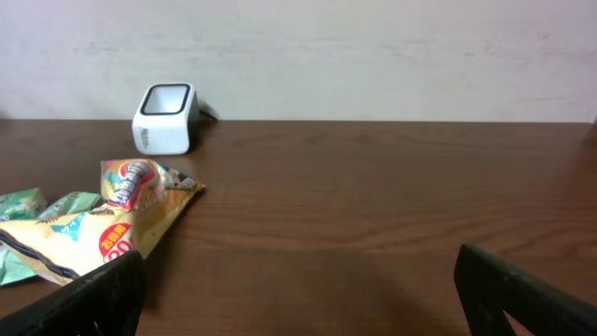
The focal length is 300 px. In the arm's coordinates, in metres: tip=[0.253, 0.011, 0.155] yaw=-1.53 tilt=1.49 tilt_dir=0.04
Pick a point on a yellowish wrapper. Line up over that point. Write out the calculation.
Yellowish wrapper: at (67, 244)
Going straight down, the gripper lands: below the image
Error right in the image ≈ -0.175 m
Error up in the image ≈ 0.102 m
Image right, in the arm's axes = (cos(yaw), sin(yaw)) = (cos(-1.53), sin(-1.53)) = (0.041, -0.999)
Image up, in the arm's axes = (-sin(yaw), cos(yaw)) = (0.999, 0.041)
Move = error right × image right + error up × image up = -0.175 × (0.041, -0.999) + 0.102 × (0.999, 0.041) = (0.095, 0.179) m
New position = tip + move = (0.253, 0.011) + (0.095, 0.179) = (0.348, 0.190) m
Distance to move = √(0.095² + 0.179²) = 0.203 m
Lined up before the move (within 0.02 m)? 0.203 ≥ 0.02, so no
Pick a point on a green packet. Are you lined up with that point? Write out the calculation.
Green packet: at (23, 203)
Going straight down, the gripper lands: below the image
Error right in the image ≈ -0.317 m
Error up in the image ≈ 0.211 m
Image right, in the arm's axes = (cos(yaw), sin(yaw)) = (cos(-1.53), sin(-1.53)) = (0.041, -0.999)
Image up, in the arm's axes = (-sin(yaw), cos(yaw)) = (0.999, 0.041)
Move = error right × image right + error up × image up = -0.317 × (0.041, -0.999) + 0.211 × (0.999, 0.041) = (0.198, 0.325) m
New position = tip + move = (0.253, 0.011) + (0.198, 0.325) = (0.451, 0.336) m
Distance to move = √(0.198² + 0.325²) = 0.381 m
Lined up (within 0.02 m)? 0.381 ≥ 0.02, so no
